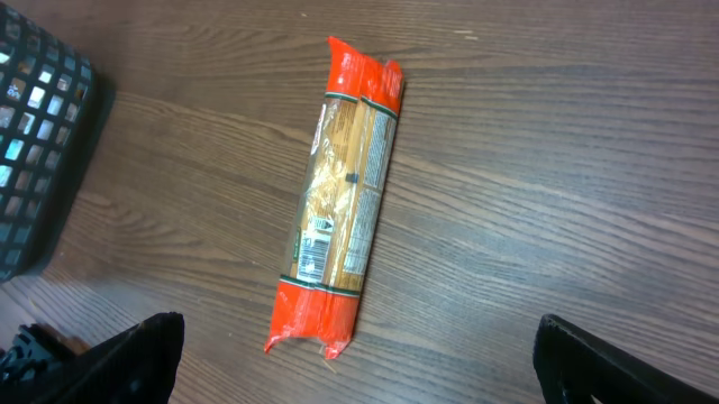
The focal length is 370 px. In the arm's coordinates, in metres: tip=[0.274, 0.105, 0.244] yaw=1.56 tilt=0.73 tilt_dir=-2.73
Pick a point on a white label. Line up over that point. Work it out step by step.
White label: pixel (367, 205)
Spot straight below the gripper: (453, 298)
Error right in the picture ≈ -0.074 m
Error up in the picture ≈ 0.086 m
Picture right, in the arm's axes = (cos(yaw), sin(yaw)) = (cos(1.56), sin(1.56)) = (0.011, 1.000)
Picture up, in the arm's axes = (-sin(yaw), cos(yaw)) = (-1.000, 0.011)
Move = error right × picture right + error up × picture up = -0.074 × (0.011, 1.000) + 0.086 × (-1.000, 0.011) = (-0.087, -0.073) m
Goal = tip + move = (0.274, 0.105) + (-0.087, -0.073) = (0.187, 0.032) m
Length of the move = √((-0.087)² + (-0.073)²) = 0.114 m
Lined up already (within 0.02 m)? 0.114 ≥ 0.02, so no
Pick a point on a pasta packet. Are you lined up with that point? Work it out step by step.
Pasta packet: pixel (338, 209)
Spot straight below the gripper: (453, 298)
Error right in the picture ≈ -0.095 m
Error up in the picture ≈ 0.080 m
Picture right, in the arm's axes = (cos(yaw), sin(yaw)) = (cos(1.56), sin(1.56)) = (0.011, 1.000)
Picture up, in the arm's axes = (-sin(yaw), cos(yaw)) = (-1.000, 0.011)
Move = error right × picture right + error up × picture up = -0.095 × (0.011, 1.000) + 0.080 × (-1.000, 0.011) = (-0.081, -0.094) m
Goal = tip + move = (0.274, 0.105) + (-0.081, -0.094) = (0.193, 0.011) m
Length of the move = √((-0.081)² + (-0.094)²) = 0.124 m
Lined up (within 0.02 m)? 0.124 ≥ 0.02, so no
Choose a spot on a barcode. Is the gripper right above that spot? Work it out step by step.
Barcode: pixel (316, 241)
Spot straight below the gripper: (453, 298)
Error right in the picture ≈ -0.113 m
Error up in the picture ≈ 0.049 m
Picture right, in the arm's axes = (cos(yaw), sin(yaw)) = (cos(1.56), sin(1.56)) = (0.011, 1.000)
Picture up, in the arm's axes = (-sin(yaw), cos(yaw)) = (-1.000, 0.011)
Move = error right × picture right + error up × picture up = -0.113 × (0.011, 1.000) + 0.049 × (-1.000, 0.011) = (-0.050, -0.112) m
Goal = tip + move = (0.274, 0.105) + (-0.050, -0.112) = (0.224, -0.007) m
Length of the move = √((-0.050)² + (-0.112)²) = 0.123 m
Lined up (within 0.02 m)? 0.123 ≥ 0.02, so no
